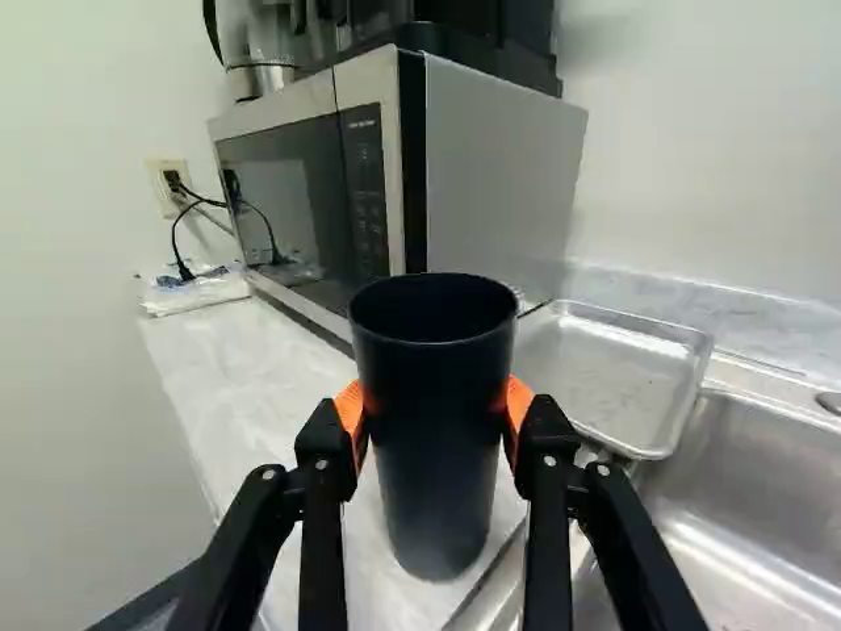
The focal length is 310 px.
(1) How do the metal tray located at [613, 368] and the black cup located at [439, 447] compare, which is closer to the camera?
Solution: The black cup
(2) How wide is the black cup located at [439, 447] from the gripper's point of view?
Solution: Approximately 6 cm
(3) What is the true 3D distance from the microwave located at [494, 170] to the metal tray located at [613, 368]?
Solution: Approximately 30 cm
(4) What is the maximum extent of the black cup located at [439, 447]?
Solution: Approximately 18 cm
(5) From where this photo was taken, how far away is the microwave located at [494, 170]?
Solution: Approximately 34 cm
